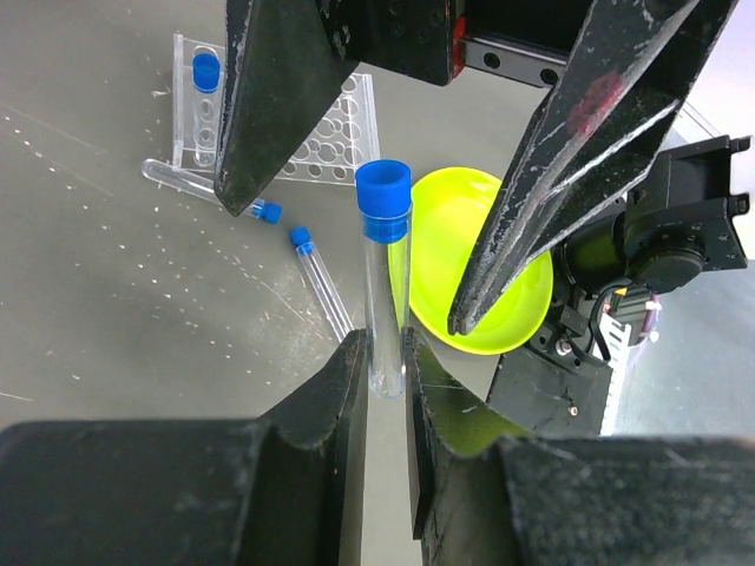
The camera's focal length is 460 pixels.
If the blue cap at (205, 65) were moved to the other side of the tube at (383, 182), which way would it travel in the picture, right or left? Answer in JSON. -> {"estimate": "right"}
Tallying items from right to left across the image, does the tube get tallied before the blue cap at (205, 65)? Answer in JSON. -> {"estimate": "yes"}
Suppose the tube and the blue cap at (205, 65) traded spots. Would the tube then be farther from the camera than the blue cap at (205, 65)? Answer in JSON. -> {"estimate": "yes"}
Which direction should the blue cap at (205, 65) be pushed, away from the camera or toward the camera, so it ends up the same distance from the lens as the tube? Answer in JSON. -> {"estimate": "toward the camera"}
